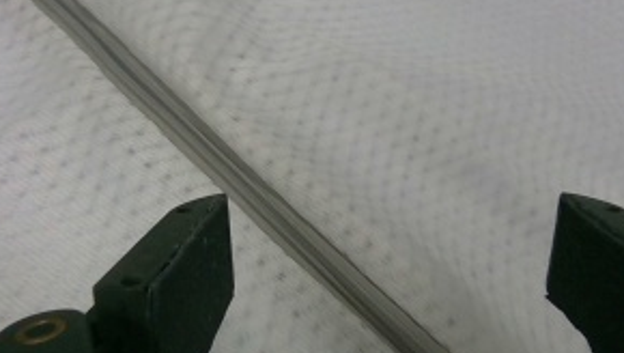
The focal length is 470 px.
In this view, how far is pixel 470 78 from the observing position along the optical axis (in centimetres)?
18.1

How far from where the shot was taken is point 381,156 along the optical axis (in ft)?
0.52

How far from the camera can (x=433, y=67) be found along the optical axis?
0.18 metres

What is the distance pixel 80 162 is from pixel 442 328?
0.12 meters

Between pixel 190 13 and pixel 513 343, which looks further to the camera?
pixel 190 13

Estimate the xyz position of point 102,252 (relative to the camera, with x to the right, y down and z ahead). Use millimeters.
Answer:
(-57, 21, 131)

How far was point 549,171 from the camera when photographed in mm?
164

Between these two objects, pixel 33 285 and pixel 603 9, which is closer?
pixel 33 285

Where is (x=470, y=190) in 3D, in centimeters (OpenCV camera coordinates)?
(5.4, 0.5, 15.6)

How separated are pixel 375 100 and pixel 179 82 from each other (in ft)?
0.22

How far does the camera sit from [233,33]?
173 millimetres

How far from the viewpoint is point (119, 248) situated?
13.3cm

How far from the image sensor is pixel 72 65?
0.16 m

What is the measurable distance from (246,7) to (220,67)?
3.3 cm

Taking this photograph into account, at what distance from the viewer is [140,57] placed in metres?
0.16

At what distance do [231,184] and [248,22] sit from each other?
0.07 m

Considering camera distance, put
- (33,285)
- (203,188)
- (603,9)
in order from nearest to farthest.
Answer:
(33,285) → (203,188) → (603,9)
